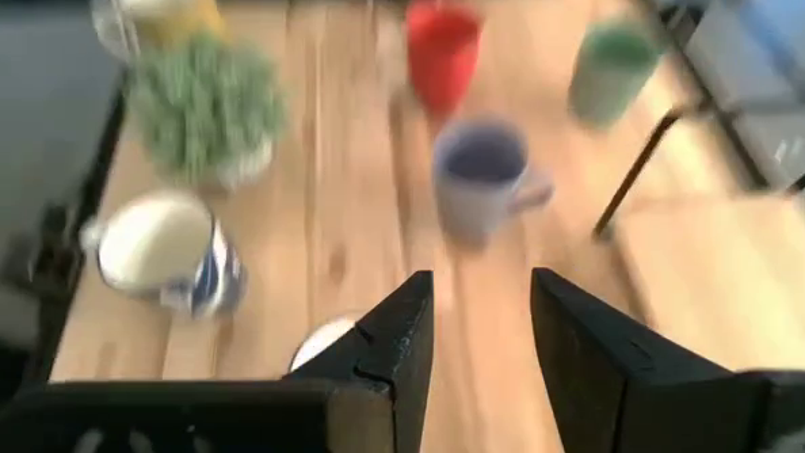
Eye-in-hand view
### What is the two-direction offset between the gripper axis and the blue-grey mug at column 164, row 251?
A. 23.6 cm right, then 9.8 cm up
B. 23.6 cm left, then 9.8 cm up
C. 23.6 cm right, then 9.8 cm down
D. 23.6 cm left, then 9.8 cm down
D. 23.6 cm left, then 9.8 cm down

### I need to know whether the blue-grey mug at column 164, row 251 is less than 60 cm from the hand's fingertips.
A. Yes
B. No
A. Yes

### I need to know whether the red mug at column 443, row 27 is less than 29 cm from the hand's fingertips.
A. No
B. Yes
A. No

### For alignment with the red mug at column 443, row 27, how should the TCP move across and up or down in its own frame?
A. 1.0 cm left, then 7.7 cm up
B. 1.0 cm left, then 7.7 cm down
A. 1.0 cm left, then 7.7 cm up

